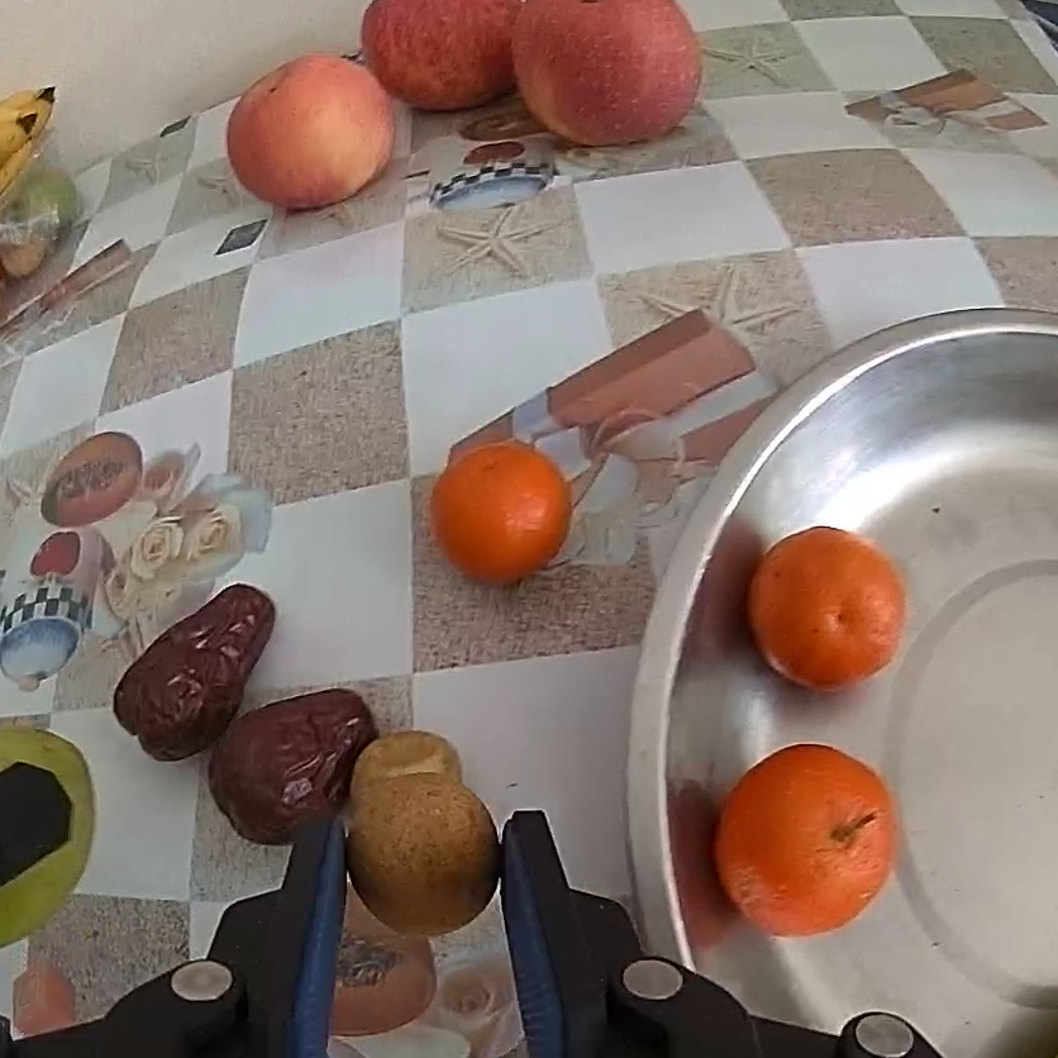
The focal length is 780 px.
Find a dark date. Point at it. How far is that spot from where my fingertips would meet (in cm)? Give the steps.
Where the fingertips would meet: pixel (420, 850), depth ≈ 12.9 cm
Dark date: pixel (181, 694), depth ≈ 19.5 cm
Ahead = object depth − fingertip depth = 19.5 − 12.9 = 6.6 cm
Right of the fingertips ≈ -6.1 cm
Down from the fingertips ≈ -2.1 cm
Straight-line distance = √(ahead² + right² + down²) = √(6.6² + (-6.1)² + (-2.1)²) = 9.2 cm
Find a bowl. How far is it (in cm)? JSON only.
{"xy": [1039, 665], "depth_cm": 14.7}
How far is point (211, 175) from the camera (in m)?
0.345
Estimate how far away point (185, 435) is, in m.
0.265
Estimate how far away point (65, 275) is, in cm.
35.7
